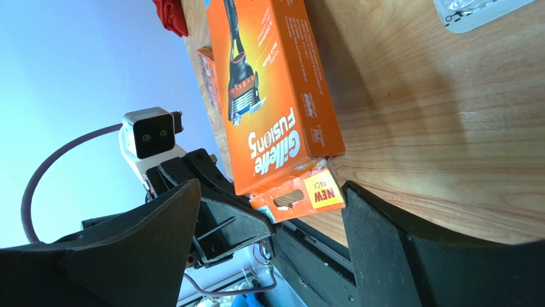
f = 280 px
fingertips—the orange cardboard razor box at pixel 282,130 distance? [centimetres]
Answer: 3.1 centimetres
